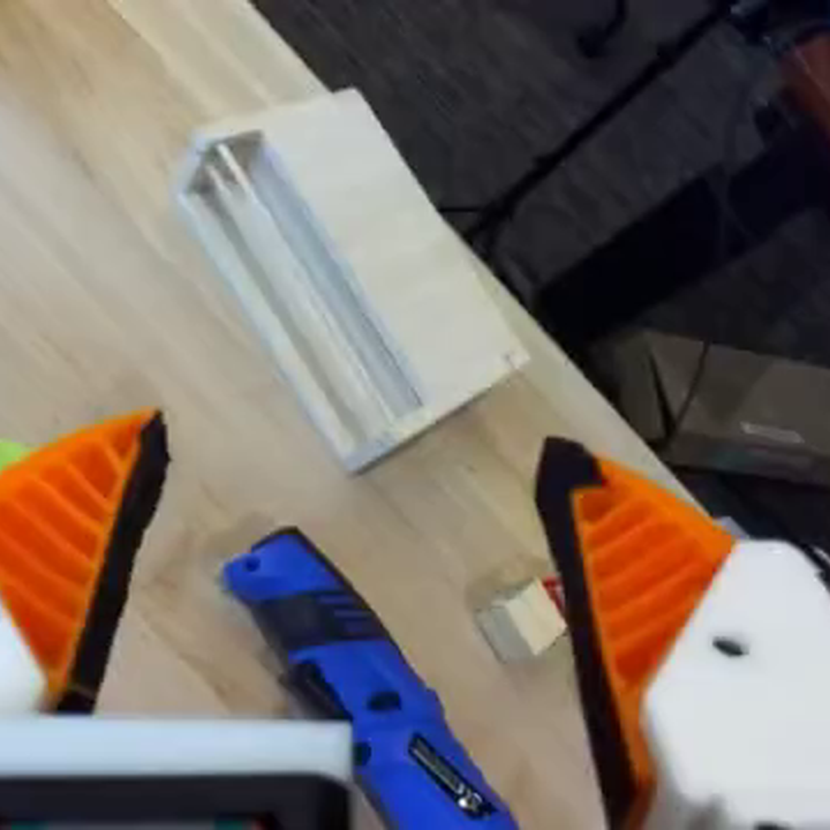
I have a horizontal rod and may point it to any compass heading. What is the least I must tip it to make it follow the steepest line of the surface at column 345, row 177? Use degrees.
0
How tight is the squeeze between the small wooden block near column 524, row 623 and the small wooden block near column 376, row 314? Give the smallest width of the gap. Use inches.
4
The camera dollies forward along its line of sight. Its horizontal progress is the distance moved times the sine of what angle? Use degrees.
38
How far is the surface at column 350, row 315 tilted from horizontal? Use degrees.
77
